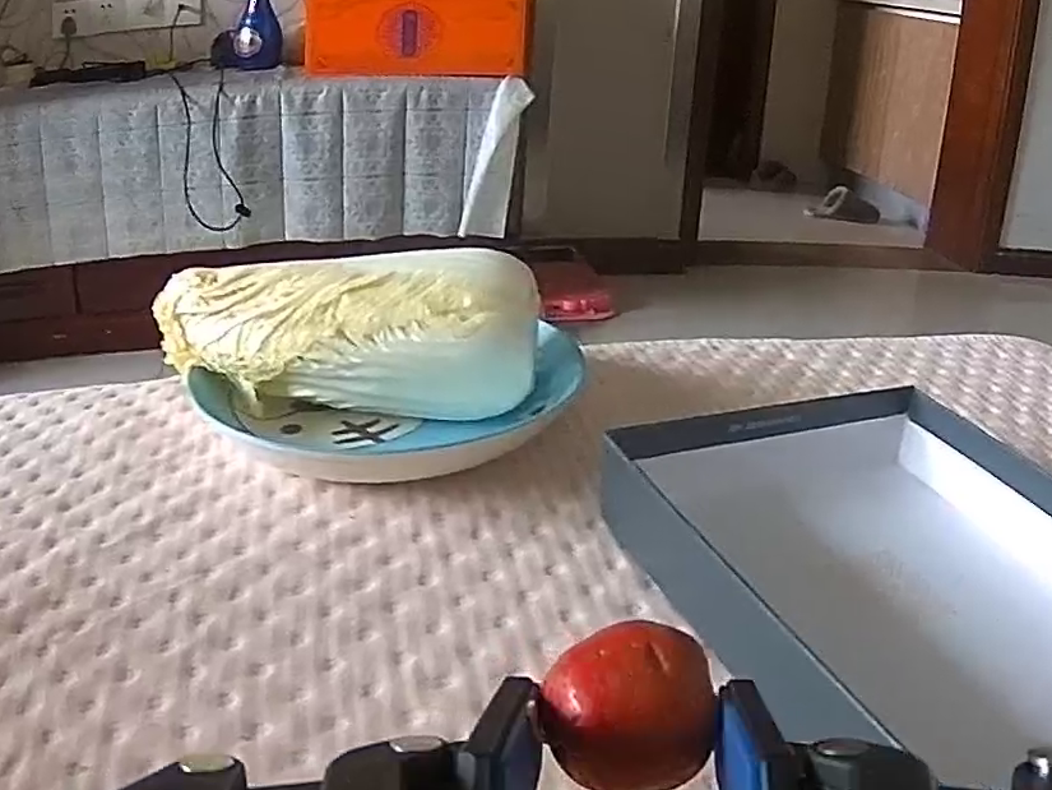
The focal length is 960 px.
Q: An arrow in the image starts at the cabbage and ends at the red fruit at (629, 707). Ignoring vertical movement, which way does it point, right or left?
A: Right
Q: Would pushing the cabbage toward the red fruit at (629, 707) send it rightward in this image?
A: Yes
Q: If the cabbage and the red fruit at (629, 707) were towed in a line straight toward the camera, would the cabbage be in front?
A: No
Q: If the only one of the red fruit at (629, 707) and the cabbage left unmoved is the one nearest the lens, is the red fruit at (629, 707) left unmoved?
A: Yes
